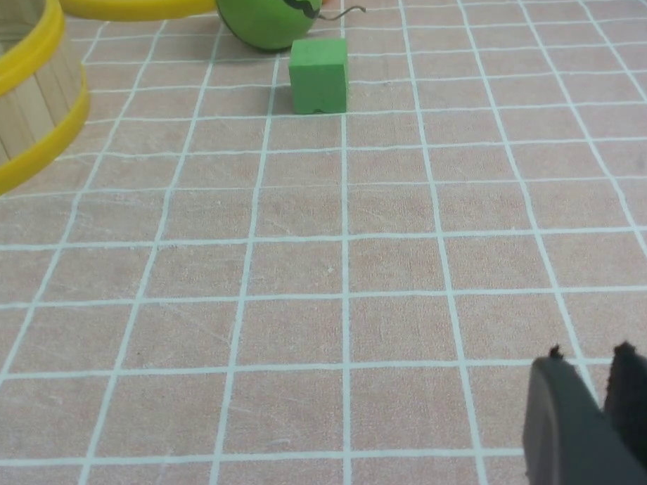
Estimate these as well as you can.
The camera sees the spot at (439, 374) at a depth of 10 inches.
From the viewpoint of this photo, the spot at (26, 309) is 12 inches away.
The spot at (645, 340) lies at roughly 11 inches from the camera.
In the real scene, the spot at (403, 292) and the spot at (175, 67) are separated by 11 inches, point to point.
